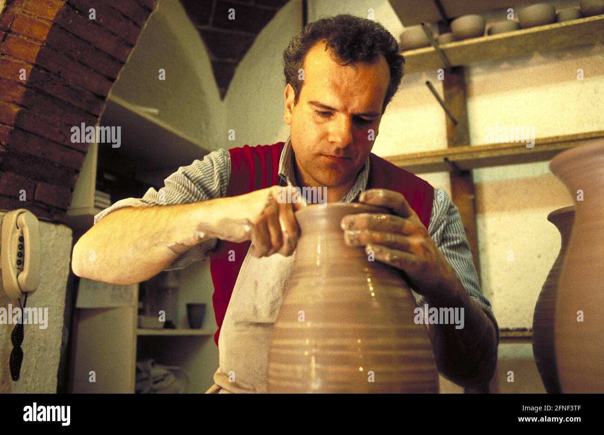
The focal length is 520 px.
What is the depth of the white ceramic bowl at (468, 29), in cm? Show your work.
Opposite edges: (450, 27), (485, 27)
Actual size ≈ 17.5 cm
Apparent size = 485 - 450 = 35 px
Distance from the camera = focal length × actual size / apparent size = 520 × 17.5 / 35 = 260.0 cm
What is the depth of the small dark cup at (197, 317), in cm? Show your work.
Opposite edges: (196, 303), (196, 329)
Actual size ≈ 15.1 cm
Apparent size = 329 - 303 = 26 px
Distance from the camera = focal length × actual size / apparent size = 520 × 15.1 / 26 = 302.0 cm
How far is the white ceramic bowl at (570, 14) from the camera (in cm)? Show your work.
Opposite edges: (556, 17), (580, 11)
Actual size ≈ 11.6 cm
Apparent size = √((580 - 556)² + (17 - 11)²) = 25 px
Distance from the camera = focal length × actual size / apparent size = 520 × 11.6 / 25 = 241.3 cm
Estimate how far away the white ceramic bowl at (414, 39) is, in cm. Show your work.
Opposite edges: (399, 42), (427, 35)
Actual size ≈ 15.0 cm
Apparent size = √((427 - 399)² + (42 - 35)²) = 29 px
Distance from the camera = focal length × actual size / apparent size = 520 × 15.0 / 29 = 269.0 cm
